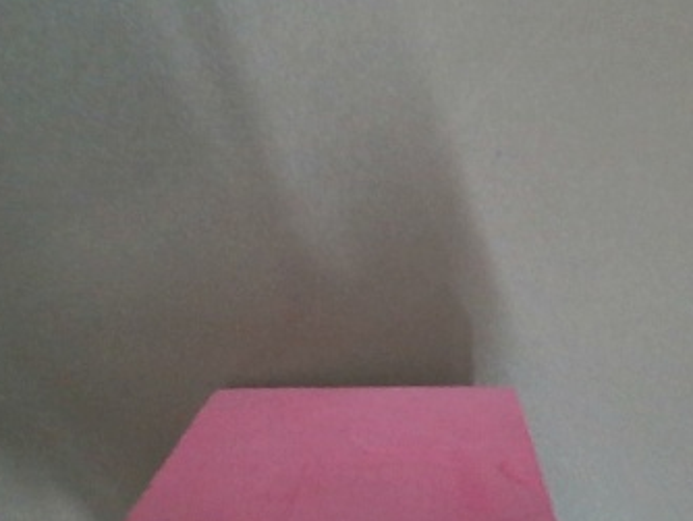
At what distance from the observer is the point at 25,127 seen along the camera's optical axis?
0.148 m

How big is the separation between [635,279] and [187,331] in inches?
3.73

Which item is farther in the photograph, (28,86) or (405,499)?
(28,86)

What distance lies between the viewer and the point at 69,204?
151 mm

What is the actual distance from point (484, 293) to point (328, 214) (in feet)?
0.120

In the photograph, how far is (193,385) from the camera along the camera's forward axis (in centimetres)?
16.1

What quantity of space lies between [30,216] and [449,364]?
8.6cm

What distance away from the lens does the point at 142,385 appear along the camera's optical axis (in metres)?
0.159

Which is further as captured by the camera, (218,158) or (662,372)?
(662,372)

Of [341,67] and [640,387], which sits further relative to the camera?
[640,387]

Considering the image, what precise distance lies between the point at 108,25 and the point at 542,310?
10.1 cm

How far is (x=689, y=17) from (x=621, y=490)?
10.5 centimetres

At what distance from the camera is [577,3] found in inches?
6.21

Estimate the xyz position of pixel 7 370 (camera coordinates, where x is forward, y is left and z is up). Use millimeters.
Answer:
(155, 63, -21)

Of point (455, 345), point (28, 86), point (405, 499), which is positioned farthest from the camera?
point (455, 345)

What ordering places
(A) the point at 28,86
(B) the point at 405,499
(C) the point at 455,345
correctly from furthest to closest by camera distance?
(C) the point at 455,345
(A) the point at 28,86
(B) the point at 405,499

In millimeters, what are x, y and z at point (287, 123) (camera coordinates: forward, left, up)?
(154, 11, 26)

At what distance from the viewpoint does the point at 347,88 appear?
0.507ft

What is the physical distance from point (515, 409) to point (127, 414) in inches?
2.97

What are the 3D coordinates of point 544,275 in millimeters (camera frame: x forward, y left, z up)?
(167, -42, -3)

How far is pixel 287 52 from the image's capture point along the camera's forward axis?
0.498 feet

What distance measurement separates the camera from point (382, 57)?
154mm

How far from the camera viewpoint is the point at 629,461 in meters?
0.179
